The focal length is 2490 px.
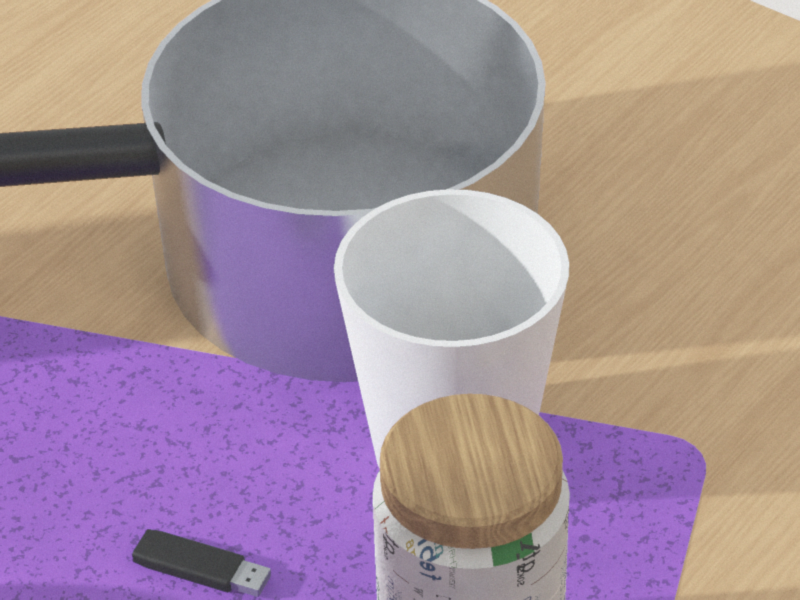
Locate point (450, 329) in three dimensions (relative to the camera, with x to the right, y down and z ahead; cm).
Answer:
(2.1, 1.2, 101.9)

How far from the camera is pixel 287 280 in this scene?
1015mm

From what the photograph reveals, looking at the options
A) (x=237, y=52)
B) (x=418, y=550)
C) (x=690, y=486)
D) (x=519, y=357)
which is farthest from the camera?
(x=237, y=52)

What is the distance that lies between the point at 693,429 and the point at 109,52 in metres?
0.373

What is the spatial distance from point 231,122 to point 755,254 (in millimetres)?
244

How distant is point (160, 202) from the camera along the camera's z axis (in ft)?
3.455

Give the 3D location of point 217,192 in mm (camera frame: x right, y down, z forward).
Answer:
(-73, -43, 999)

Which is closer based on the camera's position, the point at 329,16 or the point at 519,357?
the point at 519,357

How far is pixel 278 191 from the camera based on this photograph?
113.8 cm

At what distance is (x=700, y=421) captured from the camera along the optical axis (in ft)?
3.384

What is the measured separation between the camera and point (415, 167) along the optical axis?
3.770 feet

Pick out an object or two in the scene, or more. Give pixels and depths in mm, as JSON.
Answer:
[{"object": "cup", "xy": [449, 294], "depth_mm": 1009}, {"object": "USB stick", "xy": [199, 563], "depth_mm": 970}]

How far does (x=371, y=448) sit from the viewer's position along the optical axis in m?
1.023

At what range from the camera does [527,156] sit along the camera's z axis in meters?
1.028

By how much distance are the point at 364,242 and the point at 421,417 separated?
0.128 metres

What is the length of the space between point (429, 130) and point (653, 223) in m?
0.115

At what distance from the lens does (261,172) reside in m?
1.149

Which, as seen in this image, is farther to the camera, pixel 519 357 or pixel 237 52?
pixel 237 52
